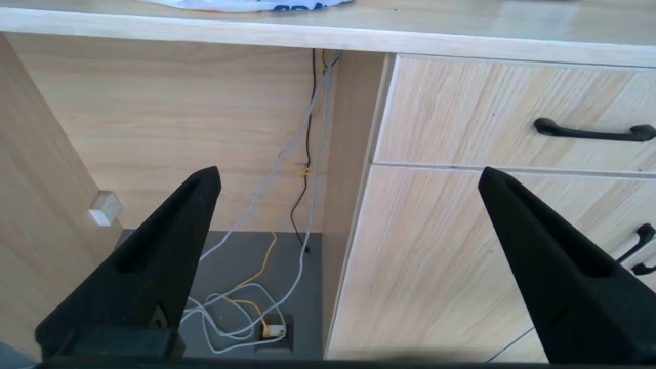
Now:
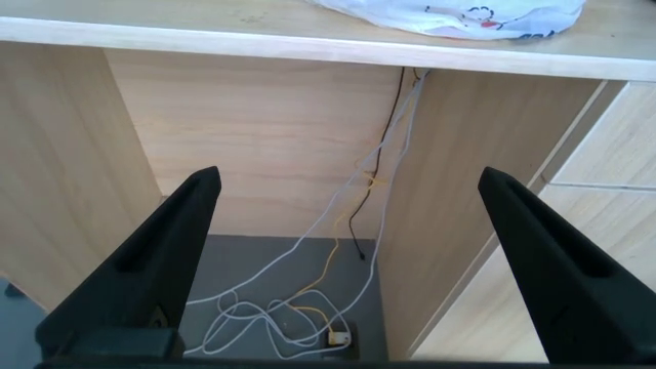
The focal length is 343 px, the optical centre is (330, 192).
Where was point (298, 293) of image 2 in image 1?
[238, 287]
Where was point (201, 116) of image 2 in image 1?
[122, 108]
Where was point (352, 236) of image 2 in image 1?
[294, 229]
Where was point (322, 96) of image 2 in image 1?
[239, 87]
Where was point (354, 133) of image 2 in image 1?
[279, 124]
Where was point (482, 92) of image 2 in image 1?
[353, 76]
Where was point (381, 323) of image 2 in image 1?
[319, 316]
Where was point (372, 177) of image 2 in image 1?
[305, 169]
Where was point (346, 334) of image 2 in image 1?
[282, 327]
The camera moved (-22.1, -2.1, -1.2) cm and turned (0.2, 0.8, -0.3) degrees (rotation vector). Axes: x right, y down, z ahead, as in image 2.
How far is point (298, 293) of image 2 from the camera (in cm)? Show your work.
Same point in image 1: (238, 287)
Lens distortion: small
Without the rotation = (238, 287) rotated by (-0.2, -0.8, 0.3) degrees = (232, 288)
Parallax in x = 232 - 298 = -66 px
Pixels from centre = 232 - 330 = -98 px
Depth = (focal length · move right - pixels from centre · move ahead) / parallax = (343 · (-22.1) - (-98) · (-1.2)) / (-66) = (-7580.3 - 117.6) / (-66) = -7697.9 / (-66) = 116.6 cm
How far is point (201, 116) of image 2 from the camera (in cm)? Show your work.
Same point in image 1: (122, 108)
Lens distortion: small
Without the rotation = (122, 108) rotated by (-0.2, -0.8, 0.3) degrees = (116, 107)
Parallax in x = 116 - 201 = -85 px
Pixels from centre = 116 - 330 = -214 px
Depth = (focal length · move right - pixels from centre · move ahead) / parallax = (343 · (-22.1) - (-214) · (-1.2)) / (-85) = (-7580.3 - 256.8) / (-85) = -7837.1 / (-85) = 92.2 cm
